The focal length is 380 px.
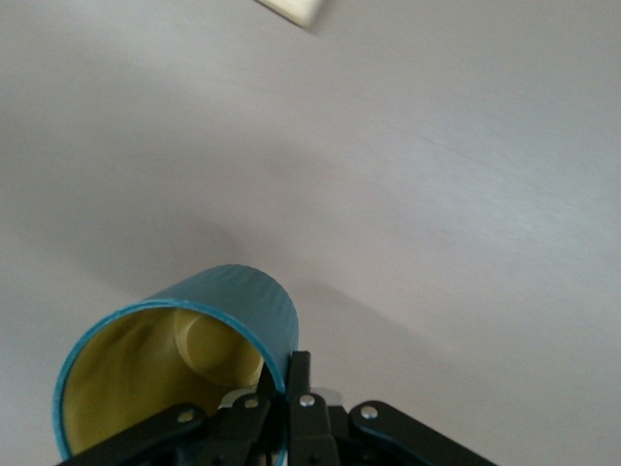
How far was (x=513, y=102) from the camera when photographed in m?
0.258

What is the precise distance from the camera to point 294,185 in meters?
0.280

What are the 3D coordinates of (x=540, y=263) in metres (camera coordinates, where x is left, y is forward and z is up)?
(-0.169, 0.276, -0.022)

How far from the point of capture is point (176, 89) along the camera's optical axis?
274 mm

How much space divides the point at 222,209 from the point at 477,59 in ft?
0.690

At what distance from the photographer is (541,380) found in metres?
0.293

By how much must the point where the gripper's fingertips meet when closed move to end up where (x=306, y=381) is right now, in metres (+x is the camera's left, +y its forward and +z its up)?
(-0.008, -0.030, 0.007)

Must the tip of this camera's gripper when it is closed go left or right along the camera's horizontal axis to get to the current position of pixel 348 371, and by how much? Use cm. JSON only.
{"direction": "right", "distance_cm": 4.0}

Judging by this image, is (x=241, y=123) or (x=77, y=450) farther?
(x=241, y=123)

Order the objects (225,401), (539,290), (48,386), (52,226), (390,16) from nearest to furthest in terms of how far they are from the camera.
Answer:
(225,401)
(390,16)
(539,290)
(52,226)
(48,386)

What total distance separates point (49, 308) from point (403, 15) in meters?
0.358

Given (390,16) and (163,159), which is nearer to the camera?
(390,16)

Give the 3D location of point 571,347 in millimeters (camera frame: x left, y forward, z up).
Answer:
(-199, 286, -87)

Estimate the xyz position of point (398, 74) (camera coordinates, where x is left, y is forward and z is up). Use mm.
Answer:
(-59, 260, 112)

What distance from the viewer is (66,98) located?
10.94 inches

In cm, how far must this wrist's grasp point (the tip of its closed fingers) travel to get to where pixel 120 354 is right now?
7.6

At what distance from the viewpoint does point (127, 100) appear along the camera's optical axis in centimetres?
27.8

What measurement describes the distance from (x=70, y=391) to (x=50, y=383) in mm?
240

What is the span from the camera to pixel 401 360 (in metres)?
0.299

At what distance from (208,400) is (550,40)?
311mm

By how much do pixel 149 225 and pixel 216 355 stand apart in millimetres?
134

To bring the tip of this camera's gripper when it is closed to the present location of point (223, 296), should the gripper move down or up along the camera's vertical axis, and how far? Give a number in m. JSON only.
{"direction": "up", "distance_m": 0.035}

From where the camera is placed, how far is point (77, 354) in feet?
0.447

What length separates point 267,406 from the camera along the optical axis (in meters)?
0.116

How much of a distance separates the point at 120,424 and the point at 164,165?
0.613 ft

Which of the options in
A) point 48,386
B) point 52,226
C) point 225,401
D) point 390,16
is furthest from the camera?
point 48,386

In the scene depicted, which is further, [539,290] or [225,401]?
[539,290]
